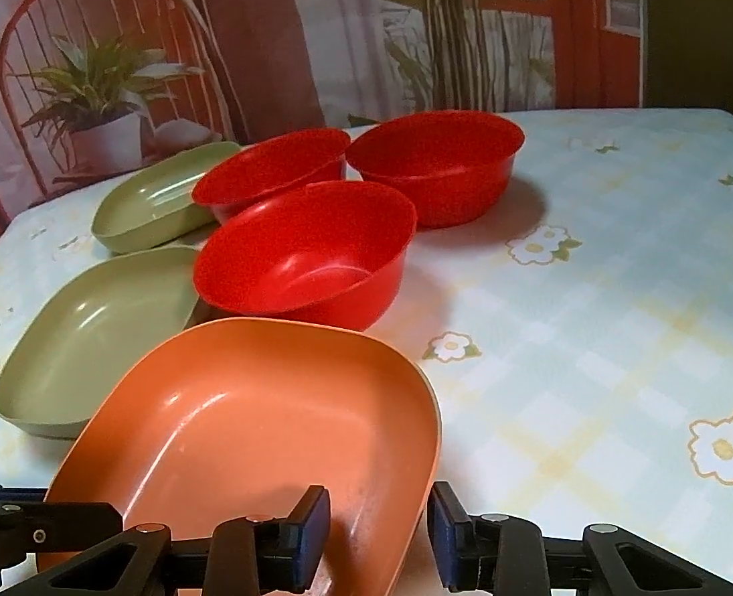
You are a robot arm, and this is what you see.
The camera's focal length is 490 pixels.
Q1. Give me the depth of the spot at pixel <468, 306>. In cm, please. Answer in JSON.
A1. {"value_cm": 26.2}

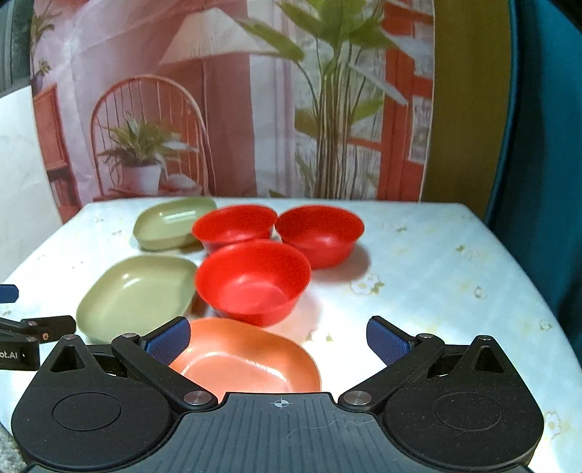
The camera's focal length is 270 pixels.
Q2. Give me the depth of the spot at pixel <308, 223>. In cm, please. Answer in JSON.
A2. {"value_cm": 40.6}

